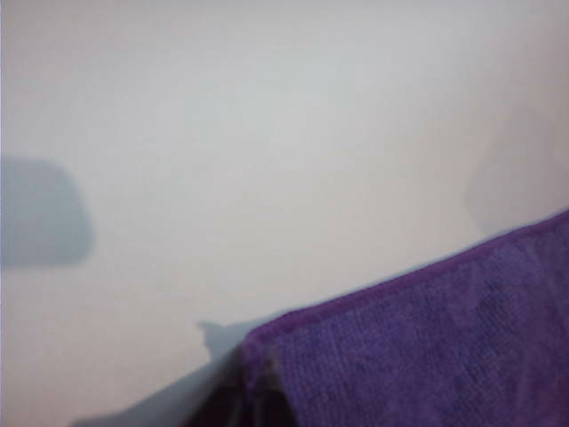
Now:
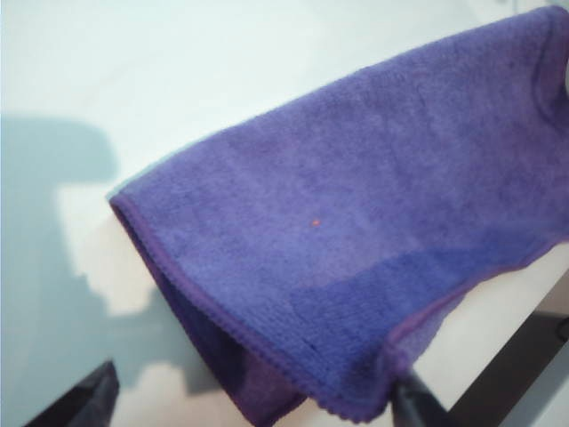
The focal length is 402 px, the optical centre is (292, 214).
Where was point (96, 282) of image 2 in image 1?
out of view
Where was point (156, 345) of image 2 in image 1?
out of view
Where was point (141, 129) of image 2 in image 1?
out of view
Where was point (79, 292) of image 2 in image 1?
out of view
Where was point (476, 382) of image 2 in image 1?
out of view
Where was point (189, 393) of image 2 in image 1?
out of view
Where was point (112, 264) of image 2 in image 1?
out of view
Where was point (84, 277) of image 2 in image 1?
out of view
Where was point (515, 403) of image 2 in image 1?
out of view
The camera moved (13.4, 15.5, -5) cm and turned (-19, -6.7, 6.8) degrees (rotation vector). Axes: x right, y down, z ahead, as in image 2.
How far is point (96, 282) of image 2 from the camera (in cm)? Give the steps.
In image 1: out of view, so can't triangulate
Depth: about 18.3 cm
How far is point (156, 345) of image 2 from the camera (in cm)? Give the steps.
In image 1: out of view, so can't triangulate
Depth: about 19.2 cm
